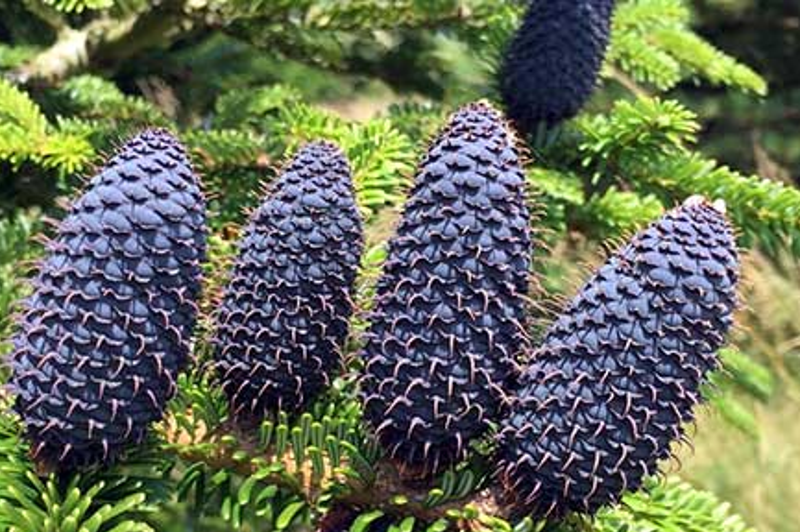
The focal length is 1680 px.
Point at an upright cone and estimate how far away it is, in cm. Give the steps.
Pixel: (449, 300)
Edges: (416, 477), (486, 108)
Apparent size = √((486 - 416)² + (477 - 108)²) = 376 px
True size ≈ 8.8 cm
Depth = focal length × true size / apparent size = 1680 × 8.8 / 376 = 39.3 cm
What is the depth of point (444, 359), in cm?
38.8
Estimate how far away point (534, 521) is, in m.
0.40
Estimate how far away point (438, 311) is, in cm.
38.8
